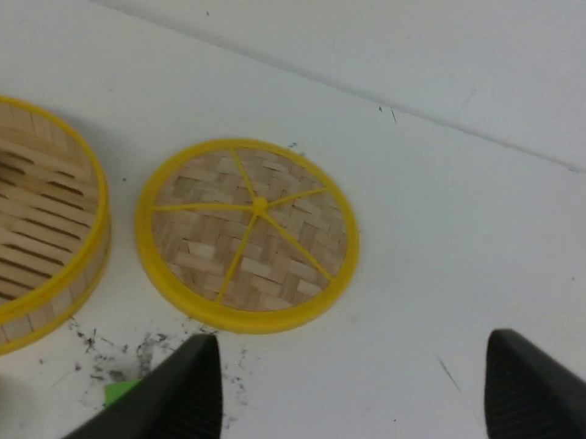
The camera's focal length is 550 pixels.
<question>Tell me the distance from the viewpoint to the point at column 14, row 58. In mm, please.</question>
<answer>About 631 mm.</answer>
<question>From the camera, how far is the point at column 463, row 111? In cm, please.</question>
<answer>About 71.7 cm.</answer>
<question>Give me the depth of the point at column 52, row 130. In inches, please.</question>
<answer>20.4 in or so.</answer>
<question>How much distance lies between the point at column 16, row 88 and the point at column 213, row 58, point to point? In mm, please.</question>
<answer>They're about 223 mm apart.</answer>
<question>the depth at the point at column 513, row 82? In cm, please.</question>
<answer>Somewhere near 66.6 cm.</answer>
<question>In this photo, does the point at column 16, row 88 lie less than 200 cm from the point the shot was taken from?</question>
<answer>Yes.</answer>
